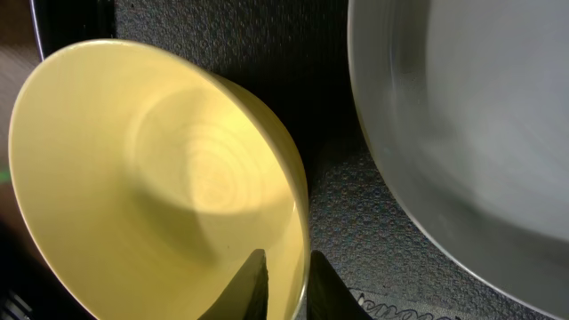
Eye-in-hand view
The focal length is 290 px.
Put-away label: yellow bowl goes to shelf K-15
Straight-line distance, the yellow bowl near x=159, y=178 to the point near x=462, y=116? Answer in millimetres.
131 millimeters.
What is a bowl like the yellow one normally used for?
Holding or serving food
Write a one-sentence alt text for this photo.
A black gripper at the rim of a yellow bowl, with a pale rounded dish beside it on a dark textured surface.
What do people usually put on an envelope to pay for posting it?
A postage stamp
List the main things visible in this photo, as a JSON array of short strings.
["yellow bowl", "white or grey rounded dish", "dark textured surface", "black gripper tips"]
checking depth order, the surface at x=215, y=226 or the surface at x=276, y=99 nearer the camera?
The surface at x=276, y=99.
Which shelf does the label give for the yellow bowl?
Shelf K-15
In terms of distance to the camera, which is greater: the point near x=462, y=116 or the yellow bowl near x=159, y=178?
The yellow bowl.
